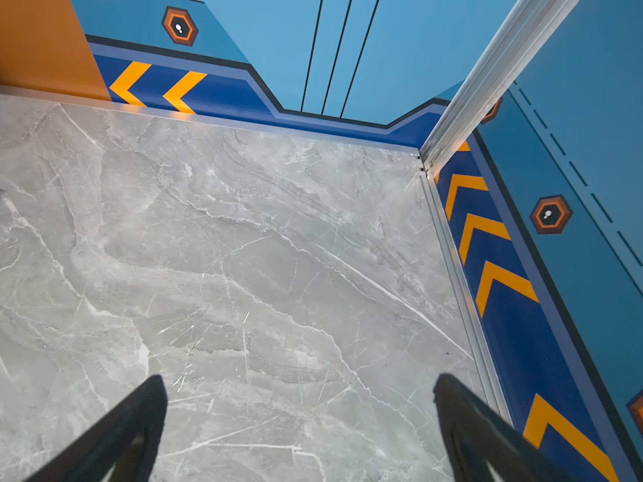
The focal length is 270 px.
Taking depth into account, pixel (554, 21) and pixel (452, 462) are 18.8 in apart.
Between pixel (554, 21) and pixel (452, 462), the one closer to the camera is pixel (452, 462).
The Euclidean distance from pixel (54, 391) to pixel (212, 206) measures 9.2 in.
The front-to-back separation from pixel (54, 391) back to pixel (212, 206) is 5.1 in.
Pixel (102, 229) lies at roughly 12.0 in from the camera.
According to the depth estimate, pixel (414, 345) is 13.2 in from the camera.
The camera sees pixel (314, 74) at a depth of 16.7 in.
